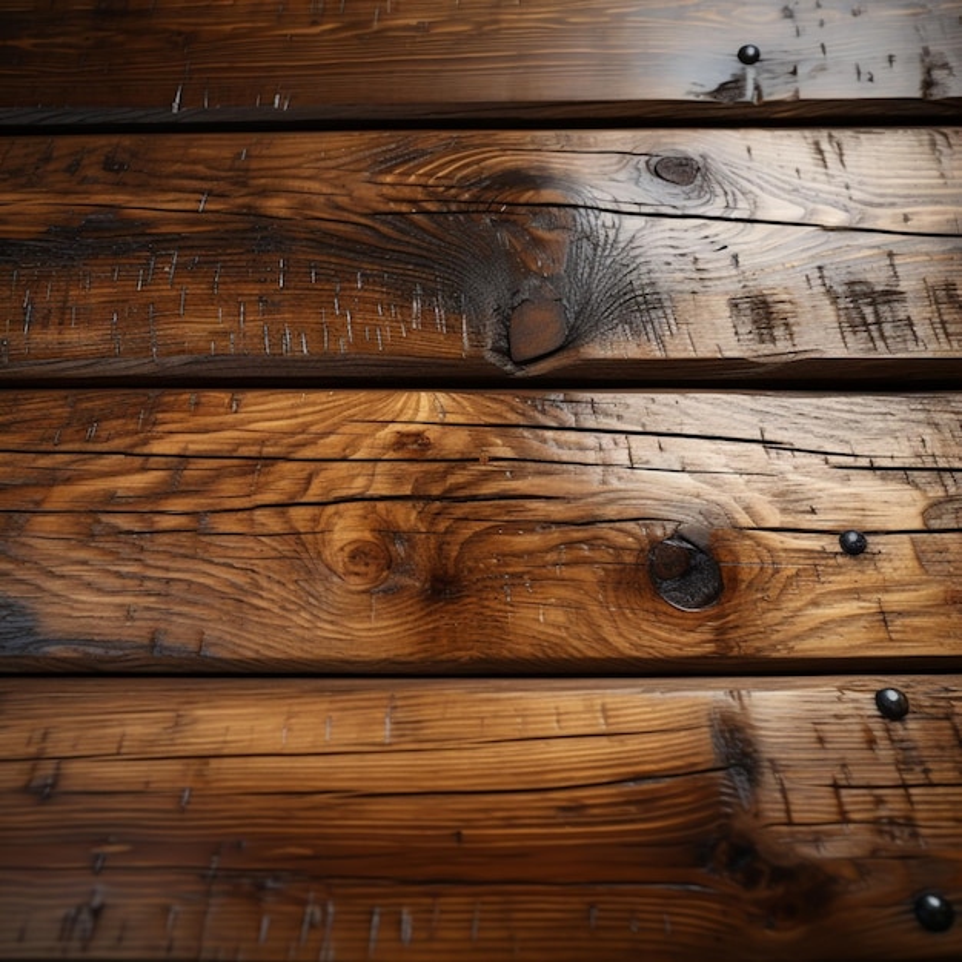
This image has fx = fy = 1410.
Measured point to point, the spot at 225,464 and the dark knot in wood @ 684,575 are 240 millimeters apart.
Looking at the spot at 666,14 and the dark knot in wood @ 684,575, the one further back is the spot at 666,14.
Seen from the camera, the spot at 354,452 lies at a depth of 726 millimeters.
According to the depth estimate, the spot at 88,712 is 673 millimeters from the camera.
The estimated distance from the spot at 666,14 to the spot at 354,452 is 335 millimeters.
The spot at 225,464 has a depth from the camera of 722 millimeters.
